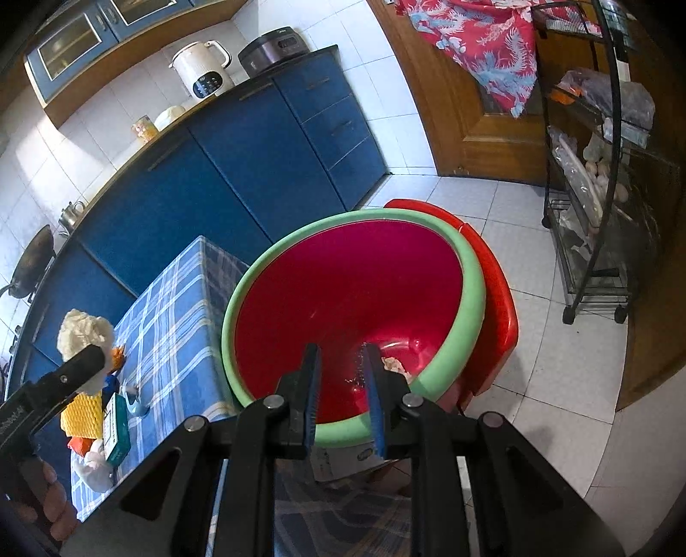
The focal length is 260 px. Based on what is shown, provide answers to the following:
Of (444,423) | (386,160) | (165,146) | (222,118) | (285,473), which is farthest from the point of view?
(386,160)

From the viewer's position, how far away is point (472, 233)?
0.25 m

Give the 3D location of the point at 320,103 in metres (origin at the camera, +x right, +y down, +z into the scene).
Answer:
(-0.087, -0.762, 0.918)

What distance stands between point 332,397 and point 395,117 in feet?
3.96

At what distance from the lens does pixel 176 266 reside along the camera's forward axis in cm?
41.9

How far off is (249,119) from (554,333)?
1.16 meters

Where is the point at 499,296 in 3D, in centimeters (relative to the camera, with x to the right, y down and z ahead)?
(14.5, 1.2, 20.9)

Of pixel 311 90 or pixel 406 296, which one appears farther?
pixel 311 90

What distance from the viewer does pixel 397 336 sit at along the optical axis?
16.90 inches

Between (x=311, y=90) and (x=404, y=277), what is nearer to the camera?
(x=404, y=277)

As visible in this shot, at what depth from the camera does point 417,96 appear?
0.86 meters

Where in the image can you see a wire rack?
(600,172)

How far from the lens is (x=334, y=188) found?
110.8 cm

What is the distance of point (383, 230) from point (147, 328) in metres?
0.37

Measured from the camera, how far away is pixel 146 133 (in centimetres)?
58.8

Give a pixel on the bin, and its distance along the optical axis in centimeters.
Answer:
[467,295], 15.5 centimeters

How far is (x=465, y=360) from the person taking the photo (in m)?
0.14

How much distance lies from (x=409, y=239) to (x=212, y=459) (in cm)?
26.5

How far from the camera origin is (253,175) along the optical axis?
0.82 meters
